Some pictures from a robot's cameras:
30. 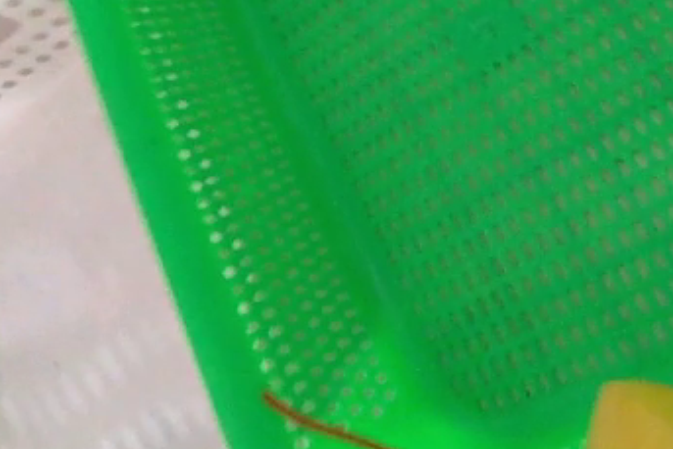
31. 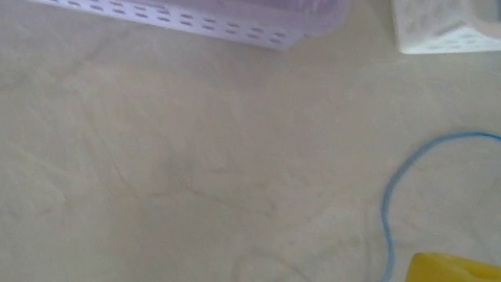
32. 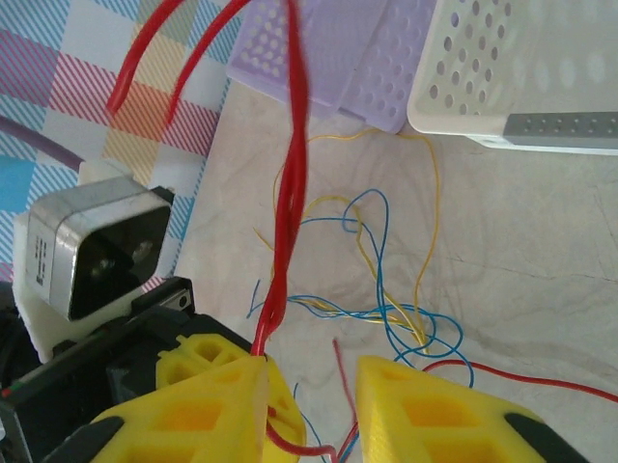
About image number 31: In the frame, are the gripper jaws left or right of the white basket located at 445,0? left
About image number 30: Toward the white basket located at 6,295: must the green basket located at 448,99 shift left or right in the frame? left
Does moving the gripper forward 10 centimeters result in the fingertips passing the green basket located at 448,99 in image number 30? No
